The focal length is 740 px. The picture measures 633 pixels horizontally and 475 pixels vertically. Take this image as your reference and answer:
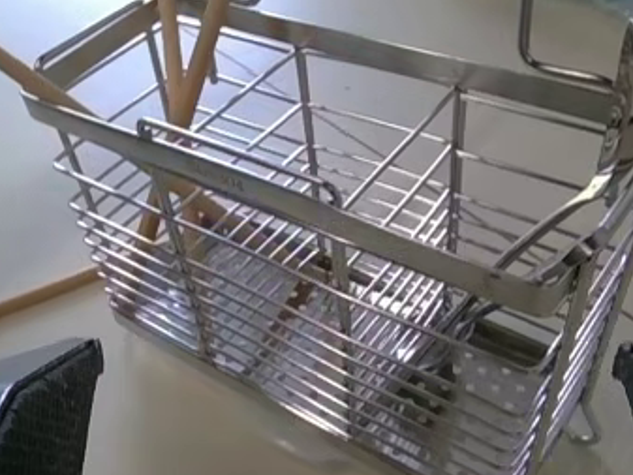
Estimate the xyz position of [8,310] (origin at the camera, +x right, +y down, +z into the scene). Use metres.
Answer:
(-0.162, 0.038, 0.377)

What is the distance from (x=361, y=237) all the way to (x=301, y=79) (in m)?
0.118

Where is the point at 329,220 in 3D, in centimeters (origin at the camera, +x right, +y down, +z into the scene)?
(0.3, -0.4, 19.8)

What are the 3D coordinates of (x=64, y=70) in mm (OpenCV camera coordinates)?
(-96, -64, 283)

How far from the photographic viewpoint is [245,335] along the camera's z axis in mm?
332

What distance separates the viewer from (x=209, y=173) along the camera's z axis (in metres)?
0.223

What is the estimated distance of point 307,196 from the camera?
0.662 ft

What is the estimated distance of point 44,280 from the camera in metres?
0.396

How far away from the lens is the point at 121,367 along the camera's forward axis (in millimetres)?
349

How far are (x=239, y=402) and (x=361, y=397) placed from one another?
0.070m

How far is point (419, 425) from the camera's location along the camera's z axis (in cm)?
28.7

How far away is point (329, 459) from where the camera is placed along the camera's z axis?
0.997 ft

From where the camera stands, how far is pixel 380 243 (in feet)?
0.621

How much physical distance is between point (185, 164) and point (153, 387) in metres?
0.146

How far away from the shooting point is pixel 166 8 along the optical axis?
311mm
